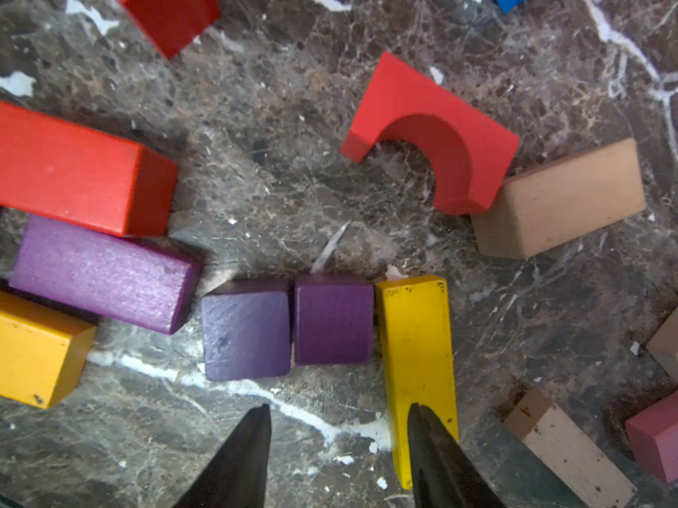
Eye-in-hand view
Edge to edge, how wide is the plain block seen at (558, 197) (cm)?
3.1 centimeters.

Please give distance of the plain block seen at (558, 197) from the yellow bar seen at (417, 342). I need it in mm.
79 millimeters.

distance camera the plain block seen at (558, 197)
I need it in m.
0.114 meters.

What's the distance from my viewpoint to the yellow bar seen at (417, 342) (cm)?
12.7 centimeters.

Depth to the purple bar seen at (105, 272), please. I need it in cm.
10.6 centimeters.

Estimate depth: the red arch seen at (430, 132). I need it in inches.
4.5 inches.

